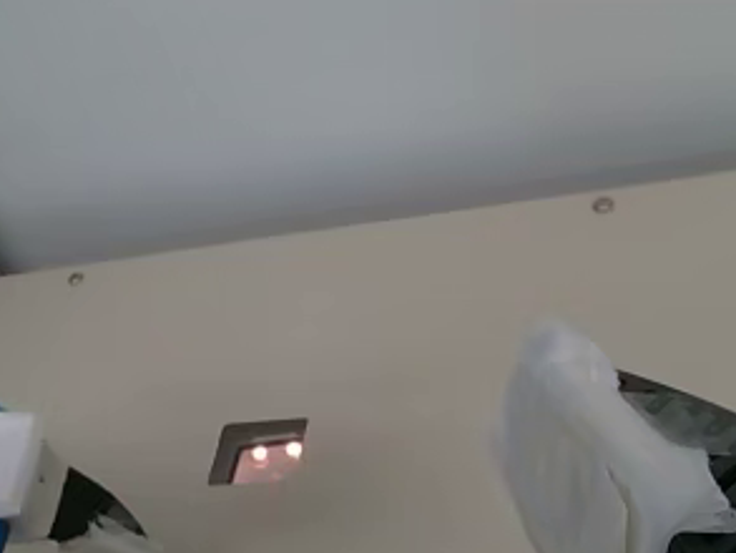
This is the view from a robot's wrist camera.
Q: At what distance from the camera does pixel 204,302 appear?
A: 30 inches, roughly.
Q: Length of the straight line joining pixel 204,302 and pixel 719,536?
A: They're about 28 inches apart.
Q: So how far is pixel 531,305 from pixel 41,28?
A: They're about 17 inches apart.
Q: what is distance of pixel 719,536 to the camera
A: Maybe 3 inches.
